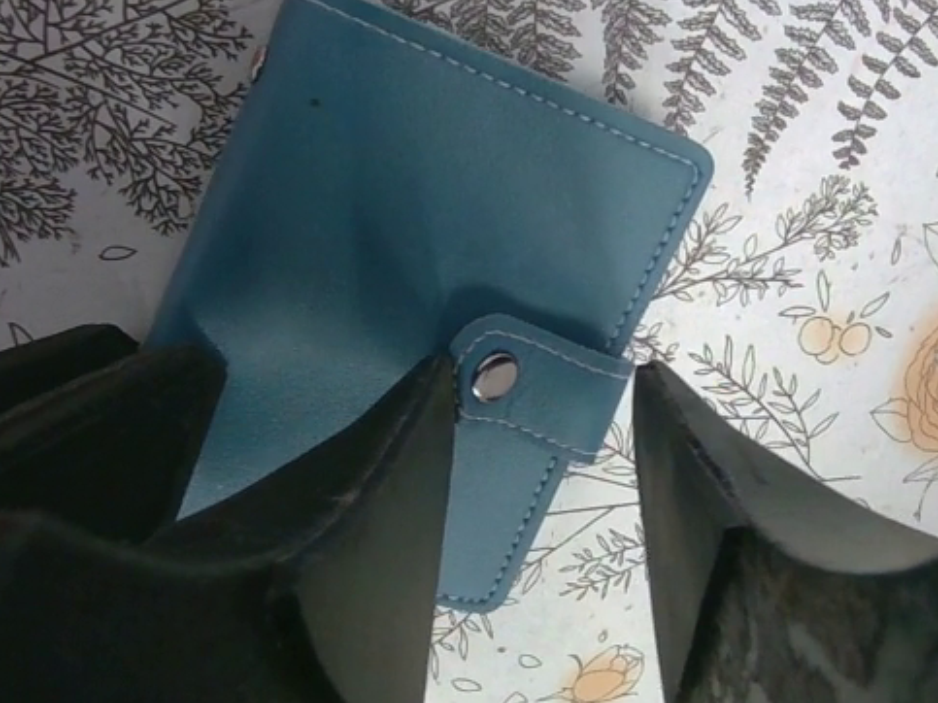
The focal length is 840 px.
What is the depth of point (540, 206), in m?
0.142
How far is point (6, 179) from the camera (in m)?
0.135
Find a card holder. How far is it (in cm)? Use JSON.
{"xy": [447, 210], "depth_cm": 13.9}
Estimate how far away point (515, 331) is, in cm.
14.5
